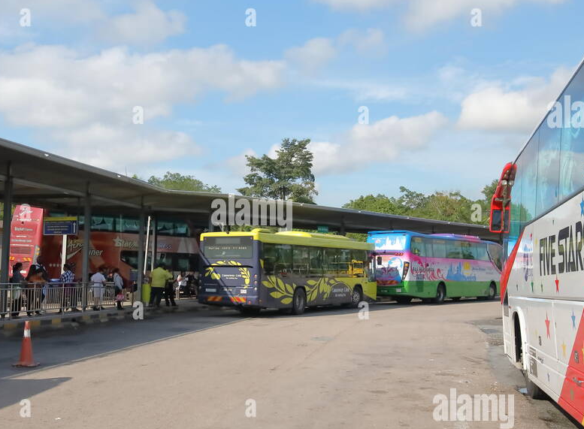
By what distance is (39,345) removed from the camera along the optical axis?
570 inches

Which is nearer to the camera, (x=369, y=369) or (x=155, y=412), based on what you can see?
(x=155, y=412)

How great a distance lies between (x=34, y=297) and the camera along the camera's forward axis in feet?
59.9

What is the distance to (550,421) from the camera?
8.25 meters

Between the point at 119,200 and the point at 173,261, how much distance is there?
9243mm

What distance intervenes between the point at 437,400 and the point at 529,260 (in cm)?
221

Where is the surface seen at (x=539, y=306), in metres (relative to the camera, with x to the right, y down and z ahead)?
(2.91, 1.09, 8.18)

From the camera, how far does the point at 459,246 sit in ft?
116

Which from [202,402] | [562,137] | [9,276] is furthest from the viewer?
[9,276]

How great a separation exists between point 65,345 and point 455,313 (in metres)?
15.9

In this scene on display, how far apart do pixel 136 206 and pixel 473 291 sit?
19.4 m

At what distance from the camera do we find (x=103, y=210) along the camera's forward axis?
2893 centimetres

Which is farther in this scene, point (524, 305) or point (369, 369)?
point (369, 369)

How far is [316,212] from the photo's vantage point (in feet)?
112

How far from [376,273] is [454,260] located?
4825mm

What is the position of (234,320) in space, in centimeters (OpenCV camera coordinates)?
(-190, 351, 2234)

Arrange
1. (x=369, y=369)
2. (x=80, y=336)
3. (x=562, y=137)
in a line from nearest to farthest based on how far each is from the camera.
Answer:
(x=562, y=137)
(x=369, y=369)
(x=80, y=336)

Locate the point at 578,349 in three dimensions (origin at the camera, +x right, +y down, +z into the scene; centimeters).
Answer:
(252, 120, 611)

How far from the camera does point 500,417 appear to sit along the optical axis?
8.35 m

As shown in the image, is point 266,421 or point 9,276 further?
point 9,276

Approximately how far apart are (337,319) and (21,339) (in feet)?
35.6

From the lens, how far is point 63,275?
21.5m

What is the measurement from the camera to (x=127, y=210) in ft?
94.1
